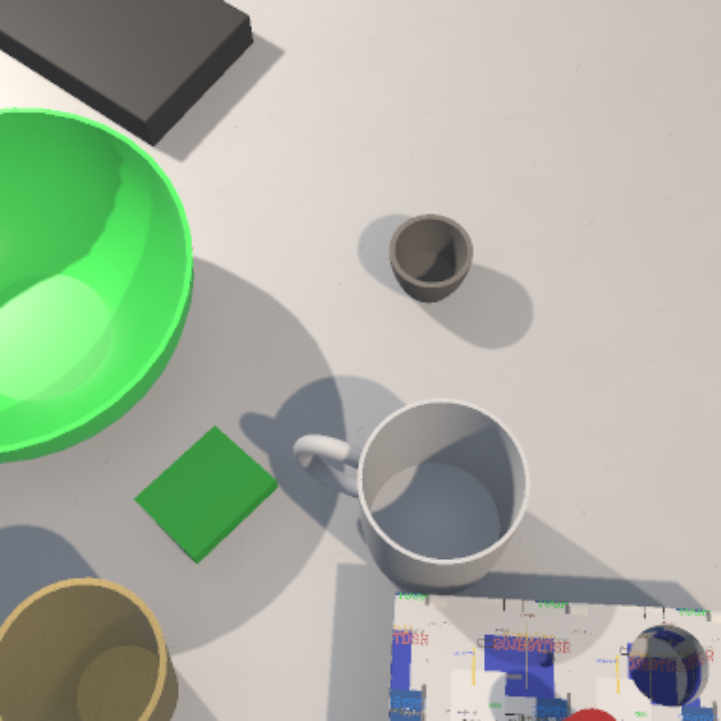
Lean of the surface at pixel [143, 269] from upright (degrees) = 45
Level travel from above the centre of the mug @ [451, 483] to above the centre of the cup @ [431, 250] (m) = 0.150
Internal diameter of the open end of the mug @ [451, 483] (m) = 0.075
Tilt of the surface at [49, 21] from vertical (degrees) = 90
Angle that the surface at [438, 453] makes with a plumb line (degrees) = 4
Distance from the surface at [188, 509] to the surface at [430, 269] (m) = 0.196
